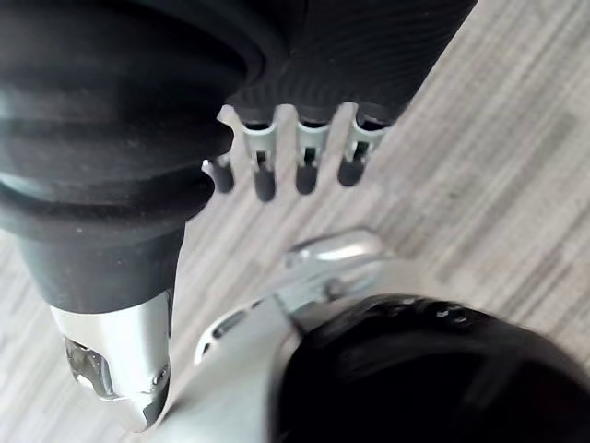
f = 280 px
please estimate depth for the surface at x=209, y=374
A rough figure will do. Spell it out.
eighteen centimetres
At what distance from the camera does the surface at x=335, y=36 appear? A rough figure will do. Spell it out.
ten centimetres
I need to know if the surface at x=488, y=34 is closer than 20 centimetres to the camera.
nope
